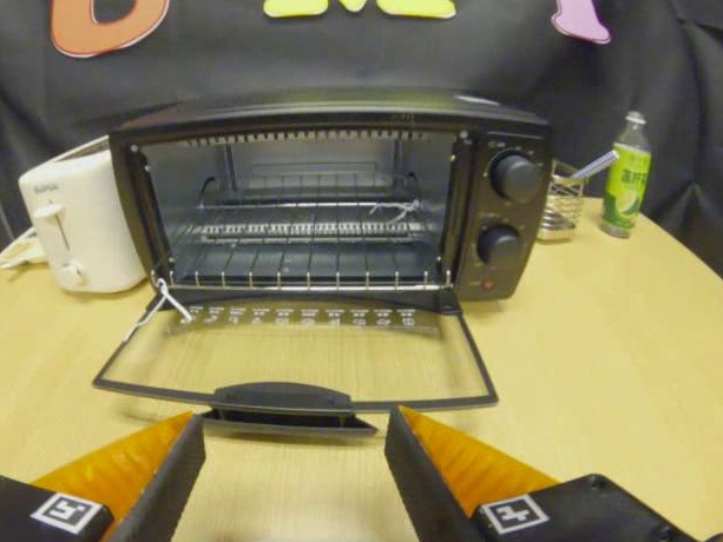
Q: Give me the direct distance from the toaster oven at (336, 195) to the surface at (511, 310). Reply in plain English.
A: The toaster oven at (336, 195) and the surface at (511, 310) sit about 24.5 cm from each other.
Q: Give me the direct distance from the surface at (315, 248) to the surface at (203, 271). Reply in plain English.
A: The surface at (315, 248) and the surface at (203, 271) sit about 10.5 cm from each other.
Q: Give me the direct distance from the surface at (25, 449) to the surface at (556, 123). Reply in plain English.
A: The surface at (25, 449) and the surface at (556, 123) sit about 93.6 cm from each other.
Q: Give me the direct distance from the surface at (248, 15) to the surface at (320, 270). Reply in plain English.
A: The surface at (248, 15) and the surface at (320, 270) sit about 54.8 cm from each other.
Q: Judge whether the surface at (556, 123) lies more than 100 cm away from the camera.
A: No
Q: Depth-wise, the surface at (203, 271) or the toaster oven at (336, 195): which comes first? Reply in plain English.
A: From the camera's viewpoint, the closer of the surface at (203, 271) and the toaster oven at (336, 195) is the surface at (203, 271).
